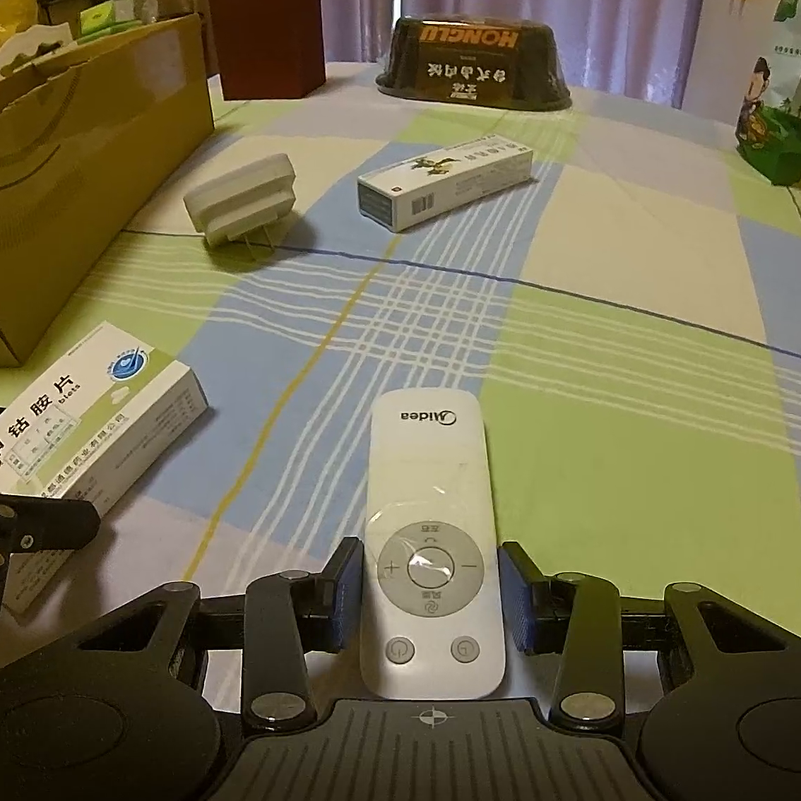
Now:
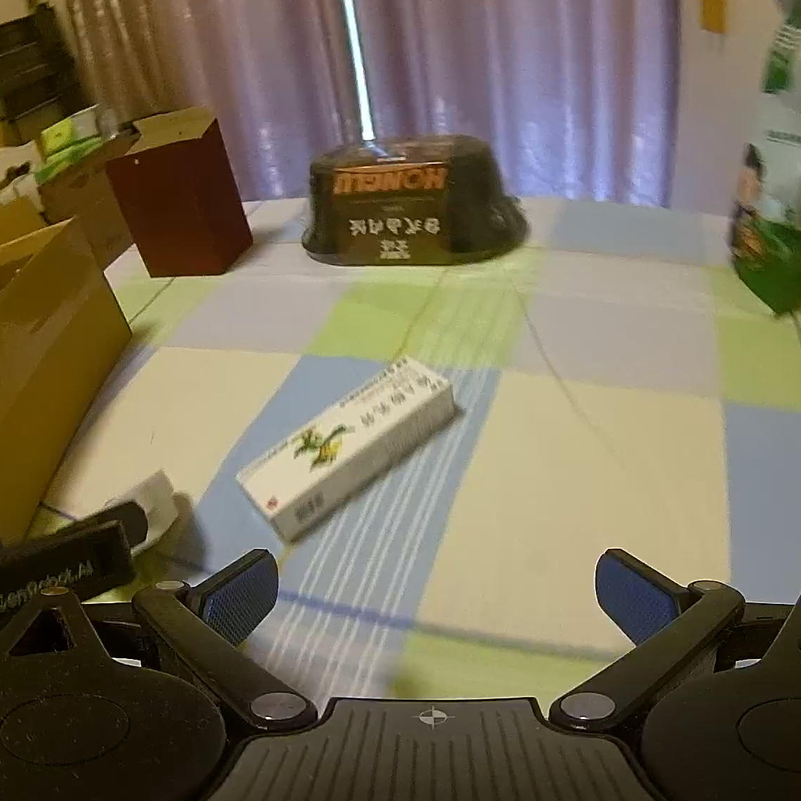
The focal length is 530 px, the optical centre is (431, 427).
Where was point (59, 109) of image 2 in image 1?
[91, 0]
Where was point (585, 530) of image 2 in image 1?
[644, 250]
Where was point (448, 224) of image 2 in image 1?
[513, 76]
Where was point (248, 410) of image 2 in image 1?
[346, 165]
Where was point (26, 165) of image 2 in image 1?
[58, 43]
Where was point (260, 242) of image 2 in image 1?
[333, 84]
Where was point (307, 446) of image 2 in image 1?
[422, 165]
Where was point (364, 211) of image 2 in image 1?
[443, 57]
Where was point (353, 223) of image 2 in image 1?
[431, 66]
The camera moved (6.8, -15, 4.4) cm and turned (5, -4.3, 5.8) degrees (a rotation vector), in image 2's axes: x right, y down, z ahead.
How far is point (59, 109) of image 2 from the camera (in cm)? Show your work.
Same point in image 1: (91, 0)
Lens distortion: too large to triangulate
Depth by eye ≈ 129.5 cm
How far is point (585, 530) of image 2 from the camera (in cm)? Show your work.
Same point in image 1: (644, 250)
Lens distortion: too large to triangulate
Depth by eye ≈ 25.3 cm
